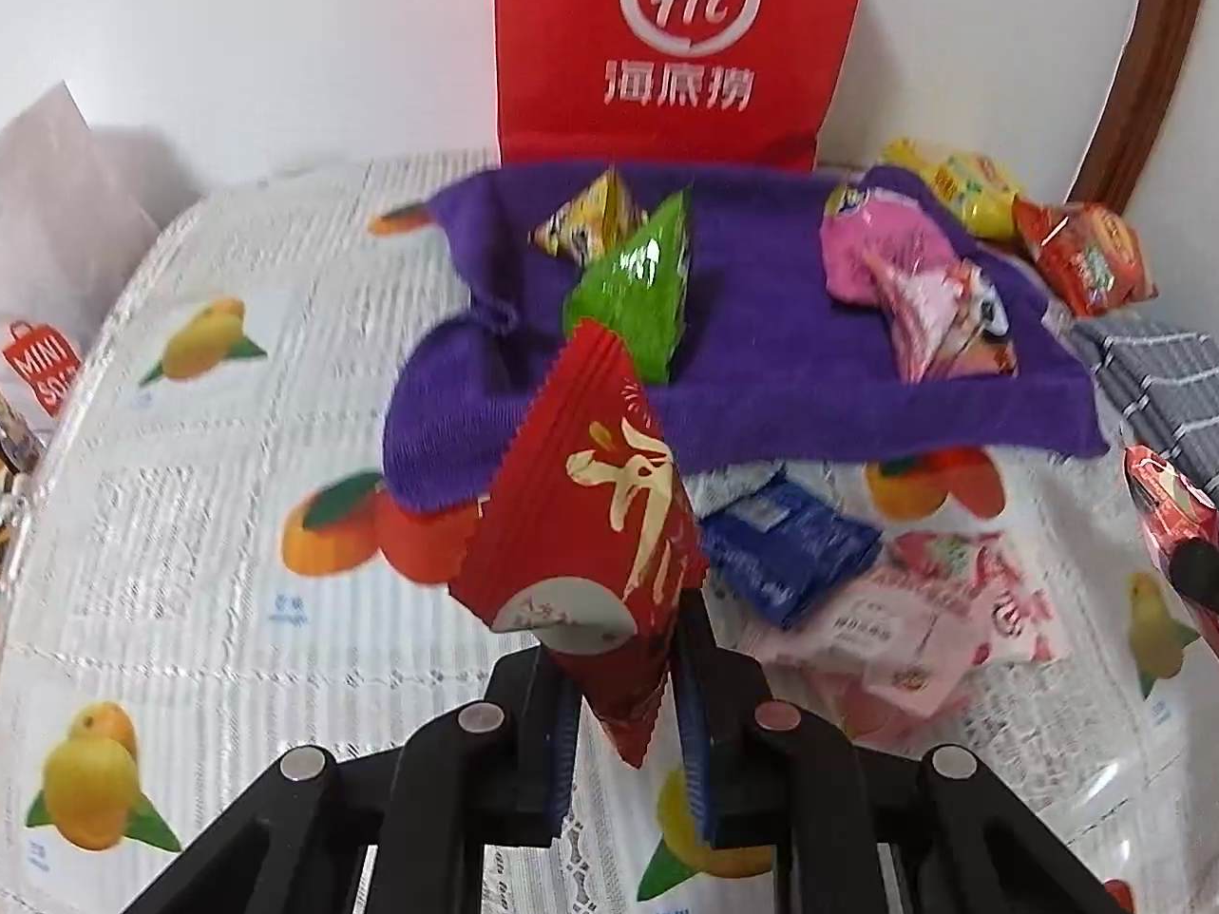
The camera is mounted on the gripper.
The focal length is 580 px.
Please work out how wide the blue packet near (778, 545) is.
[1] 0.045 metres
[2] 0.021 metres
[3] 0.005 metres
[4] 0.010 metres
[1]
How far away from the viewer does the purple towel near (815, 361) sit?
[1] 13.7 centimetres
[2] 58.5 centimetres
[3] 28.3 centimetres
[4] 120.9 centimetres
[3]
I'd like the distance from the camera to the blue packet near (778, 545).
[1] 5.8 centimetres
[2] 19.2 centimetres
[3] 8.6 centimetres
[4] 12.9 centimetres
[2]
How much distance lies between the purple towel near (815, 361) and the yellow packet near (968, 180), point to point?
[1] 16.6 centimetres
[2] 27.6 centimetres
[2]
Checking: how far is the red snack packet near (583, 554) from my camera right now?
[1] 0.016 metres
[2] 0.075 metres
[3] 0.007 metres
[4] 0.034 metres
[2]
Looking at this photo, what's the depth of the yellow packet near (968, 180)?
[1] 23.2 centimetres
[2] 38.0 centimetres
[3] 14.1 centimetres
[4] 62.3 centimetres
[2]
